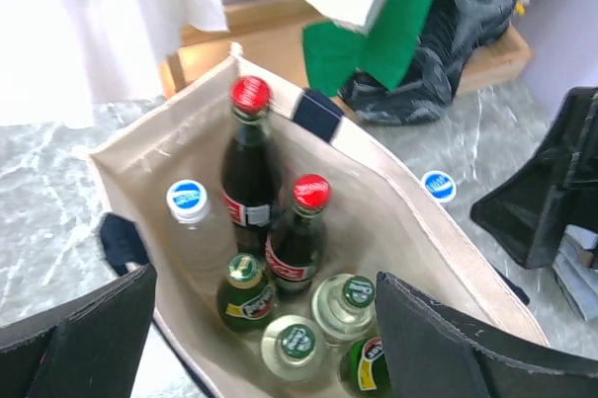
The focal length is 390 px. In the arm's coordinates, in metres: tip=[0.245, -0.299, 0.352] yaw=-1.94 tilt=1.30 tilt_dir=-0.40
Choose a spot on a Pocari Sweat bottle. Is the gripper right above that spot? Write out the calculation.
Pocari Sweat bottle: at (201, 229)
Where the gripper would land: (250, 359)
Gap right in the image ≈ -0.050 m
Gap up in the image ≈ 0.092 m
Image right, in the arm's axes = (cos(yaw), sin(yaw)) = (cos(-1.94), sin(-1.94)) = (-0.361, -0.933)
Image up, in the arm's axes = (-sin(yaw), cos(yaw)) = (0.933, -0.361)
Move = gap right × image right + gap up × image up = -0.050 × (-0.361, -0.933) + 0.092 × (0.933, -0.361) = (0.104, 0.013) m
Goal = tip + move = (0.245, -0.299) + (0.104, 0.013) = (0.349, -0.286) m
Length of the move = √(0.104² + 0.013²) = 0.105 m
Lined up (within 0.02 m)? 0.105 ≥ 0.02, so no
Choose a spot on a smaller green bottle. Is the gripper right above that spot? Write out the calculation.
Smaller green bottle: at (245, 296)
Where the gripper would land: (250, 359)
Gap right in the image ≈ -0.009 m
Gap up in the image ≈ 0.042 m
Image right, in the arm's axes = (cos(yaw), sin(yaw)) = (cos(-1.94), sin(-1.94)) = (-0.361, -0.933)
Image up, in the arm's axes = (-sin(yaw), cos(yaw)) = (0.933, -0.361)
Move = gap right × image right + gap up × image up = -0.009 × (-0.361, -0.933) + 0.042 × (0.933, -0.361) = (0.042, -0.007) m
Goal = tip + move = (0.245, -0.299) + (0.042, -0.007) = (0.287, -0.306) m
Length of the move = √(0.042² + (-0.007)²) = 0.043 m
Lined up (within 0.02 m)? 0.043 ≥ 0.02, so no
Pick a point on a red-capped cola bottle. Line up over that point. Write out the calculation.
Red-capped cola bottle: at (296, 245)
Where the gripper would land: (250, 359)
Gap right in the image ≈ 0.032 m
Gap up in the image ≈ 0.080 m
Image right, in the arm's axes = (cos(yaw), sin(yaw)) = (cos(-1.94), sin(-1.94)) = (-0.361, -0.933)
Image up, in the arm's axes = (-sin(yaw), cos(yaw)) = (0.933, -0.361)
Move = gap right × image right + gap up × image up = 0.032 × (-0.361, -0.933) + 0.080 × (0.933, -0.361) = (0.063, -0.059) m
Goal = tip + move = (0.245, -0.299) + (0.063, -0.059) = (0.308, -0.358) m
Length of the move = √(0.063² + (-0.059)²) = 0.086 m
Already lined up (within 0.02 m)? 0.086 ≥ 0.02, so no
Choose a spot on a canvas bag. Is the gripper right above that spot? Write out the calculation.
Canvas bag: at (385, 224)
Where the gripper would land: (250, 359)
Gap right in the image ≈ 0.110 m
Gap up in the image ≈ 0.098 m
Image right, in the arm's axes = (cos(yaw), sin(yaw)) = (cos(-1.94), sin(-1.94)) = (-0.361, -0.933)
Image up, in the arm's axes = (-sin(yaw), cos(yaw)) = (0.933, -0.361)
Move = gap right × image right + gap up × image up = 0.110 × (-0.361, -0.933) + 0.098 × (0.933, -0.361) = (0.052, -0.138) m
Goal = tip + move = (0.245, -0.299) + (0.052, -0.138) = (0.297, -0.437) m
Length of the move = √(0.052² + (-0.138)²) = 0.147 m
Lined up (within 0.02 m)? 0.147 ≥ 0.02, so no
